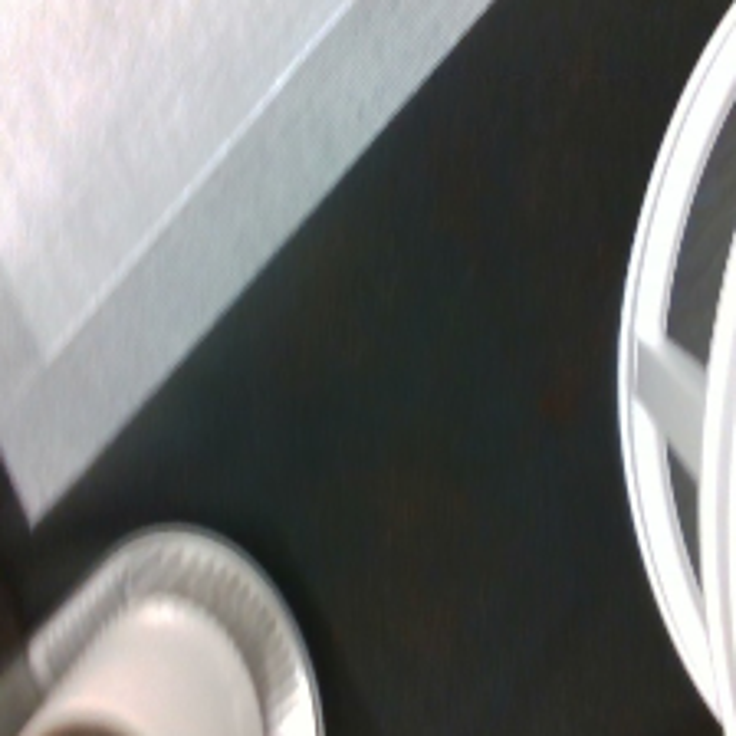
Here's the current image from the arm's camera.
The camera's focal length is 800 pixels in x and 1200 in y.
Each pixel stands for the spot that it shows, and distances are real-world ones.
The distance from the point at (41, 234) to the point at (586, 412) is 291 mm.
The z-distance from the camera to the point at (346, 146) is 411 mm.
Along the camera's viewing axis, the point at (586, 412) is 408 mm out.
